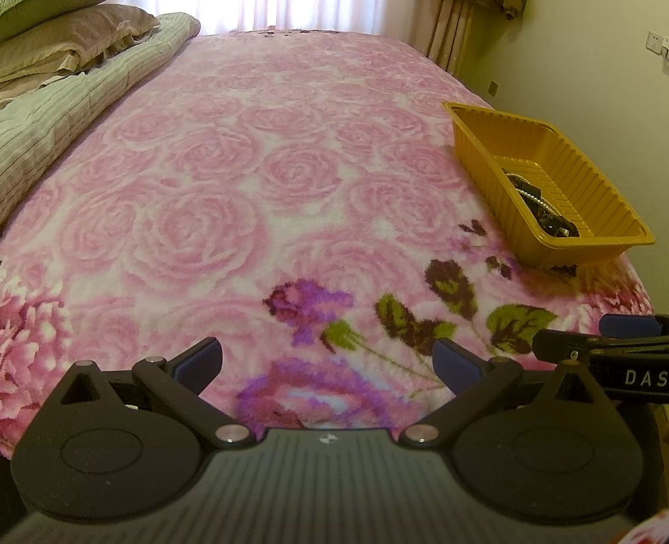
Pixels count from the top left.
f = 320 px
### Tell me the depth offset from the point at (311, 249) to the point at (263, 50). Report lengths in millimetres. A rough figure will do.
My estimate is 526 mm.

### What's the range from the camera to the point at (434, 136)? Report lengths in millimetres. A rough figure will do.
Its depth is about 428 mm.

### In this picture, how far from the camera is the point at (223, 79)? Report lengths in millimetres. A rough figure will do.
Approximately 567 mm.

